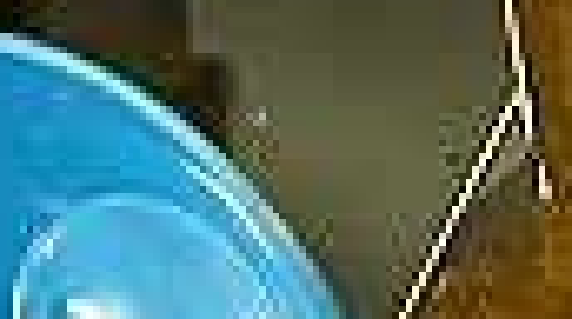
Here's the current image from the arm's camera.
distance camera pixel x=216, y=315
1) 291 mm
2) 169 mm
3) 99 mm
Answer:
2
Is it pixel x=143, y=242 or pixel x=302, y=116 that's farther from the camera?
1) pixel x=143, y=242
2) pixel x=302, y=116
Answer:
2
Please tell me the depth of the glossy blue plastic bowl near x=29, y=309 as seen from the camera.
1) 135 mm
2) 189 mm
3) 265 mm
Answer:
2
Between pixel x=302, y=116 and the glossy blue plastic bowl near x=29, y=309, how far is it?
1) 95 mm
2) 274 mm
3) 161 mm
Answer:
2
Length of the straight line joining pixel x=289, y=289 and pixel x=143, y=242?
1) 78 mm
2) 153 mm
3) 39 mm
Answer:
1
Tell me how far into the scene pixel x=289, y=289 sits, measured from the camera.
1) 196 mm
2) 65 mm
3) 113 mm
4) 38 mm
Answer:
3
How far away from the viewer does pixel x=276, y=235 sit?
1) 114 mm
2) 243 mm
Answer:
1
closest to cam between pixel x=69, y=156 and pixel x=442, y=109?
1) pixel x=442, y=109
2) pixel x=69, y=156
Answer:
2
